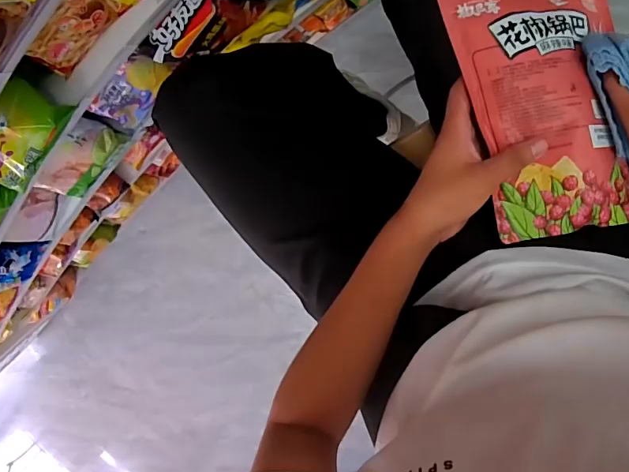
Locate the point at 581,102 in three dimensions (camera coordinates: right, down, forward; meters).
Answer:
(0.220, -0.120, 0.355)

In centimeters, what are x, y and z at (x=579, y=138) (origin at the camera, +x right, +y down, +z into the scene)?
(21.8, -8.8, 35.8)

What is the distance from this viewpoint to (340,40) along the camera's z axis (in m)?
1.10

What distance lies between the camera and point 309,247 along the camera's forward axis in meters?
0.50

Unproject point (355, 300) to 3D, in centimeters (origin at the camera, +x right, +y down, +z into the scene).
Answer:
(3.5, 5.5, 41.1)

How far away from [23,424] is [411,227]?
2.40 m

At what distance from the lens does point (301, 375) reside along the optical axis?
42.4cm

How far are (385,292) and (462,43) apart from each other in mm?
230

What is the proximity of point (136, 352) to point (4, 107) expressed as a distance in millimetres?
1218

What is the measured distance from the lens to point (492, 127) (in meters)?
0.39

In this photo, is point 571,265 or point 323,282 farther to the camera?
point 323,282

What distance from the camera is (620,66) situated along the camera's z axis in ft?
1.05

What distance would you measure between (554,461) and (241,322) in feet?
4.13

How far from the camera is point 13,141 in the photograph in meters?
0.51

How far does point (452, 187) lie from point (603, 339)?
17.1 centimetres

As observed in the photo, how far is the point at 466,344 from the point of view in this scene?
0.35 meters

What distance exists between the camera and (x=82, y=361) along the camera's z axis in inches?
65.71

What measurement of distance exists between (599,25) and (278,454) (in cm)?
50.1

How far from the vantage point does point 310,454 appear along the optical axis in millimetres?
401
